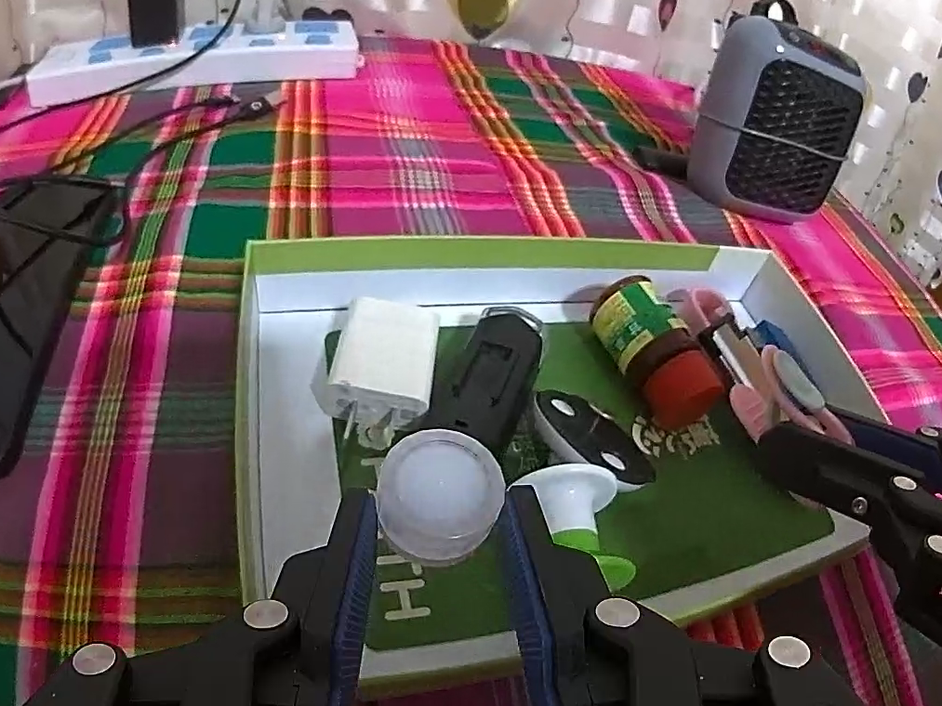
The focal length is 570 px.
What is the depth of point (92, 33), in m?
0.386
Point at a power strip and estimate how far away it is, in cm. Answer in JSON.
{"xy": [307, 45], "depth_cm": 35.5}
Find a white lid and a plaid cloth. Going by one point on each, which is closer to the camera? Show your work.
White lid: at (442, 490), depth ≈ 11.8 cm
Plaid cloth: at (509, 137), depth ≈ 34.7 cm
Depths: 11.8 < 34.7
Answer: white lid
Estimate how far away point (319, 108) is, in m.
0.337
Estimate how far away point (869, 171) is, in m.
0.590
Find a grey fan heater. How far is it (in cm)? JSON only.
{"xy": [783, 99], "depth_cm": 26.7}
